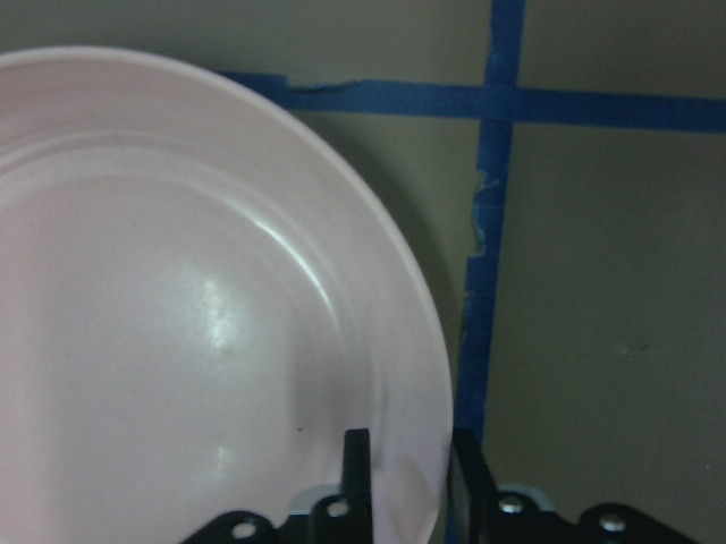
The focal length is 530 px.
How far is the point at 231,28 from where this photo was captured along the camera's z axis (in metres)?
0.162

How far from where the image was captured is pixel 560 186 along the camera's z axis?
0.165 m

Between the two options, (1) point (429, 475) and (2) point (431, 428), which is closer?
(1) point (429, 475)

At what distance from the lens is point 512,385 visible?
17.4cm

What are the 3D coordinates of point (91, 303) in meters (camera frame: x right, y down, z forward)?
(-0.087, 0.009, 0.166)

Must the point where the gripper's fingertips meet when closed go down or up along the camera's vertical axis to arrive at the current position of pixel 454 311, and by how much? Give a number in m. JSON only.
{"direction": "up", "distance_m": 0.045}

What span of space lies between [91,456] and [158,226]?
80 mm

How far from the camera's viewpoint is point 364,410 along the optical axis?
0.167 meters

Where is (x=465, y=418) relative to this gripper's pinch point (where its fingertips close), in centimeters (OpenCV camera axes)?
(2.1, -0.9, 1.5)

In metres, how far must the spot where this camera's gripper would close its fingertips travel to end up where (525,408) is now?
0.045

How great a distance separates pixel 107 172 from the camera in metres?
0.157

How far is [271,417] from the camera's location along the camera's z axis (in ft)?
0.560

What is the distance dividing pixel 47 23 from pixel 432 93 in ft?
0.401

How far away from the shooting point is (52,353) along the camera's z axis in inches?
6.60

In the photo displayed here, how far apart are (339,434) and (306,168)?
0.085 metres

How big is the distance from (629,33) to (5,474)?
0.791 feet

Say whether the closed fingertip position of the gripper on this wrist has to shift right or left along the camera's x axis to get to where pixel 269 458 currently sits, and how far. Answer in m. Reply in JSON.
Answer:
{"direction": "left", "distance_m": 0.044}

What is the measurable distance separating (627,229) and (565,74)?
5.2cm

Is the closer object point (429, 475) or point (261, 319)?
point (429, 475)

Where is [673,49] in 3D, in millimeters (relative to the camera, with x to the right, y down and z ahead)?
(93, -69, 159)

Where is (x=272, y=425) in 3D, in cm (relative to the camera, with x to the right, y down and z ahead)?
(-3.0, 4.9, 17.1)

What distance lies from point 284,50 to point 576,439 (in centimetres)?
15.7

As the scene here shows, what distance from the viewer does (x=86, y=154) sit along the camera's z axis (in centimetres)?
15.4

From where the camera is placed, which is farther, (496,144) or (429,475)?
(496,144)

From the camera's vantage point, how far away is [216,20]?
16.2cm
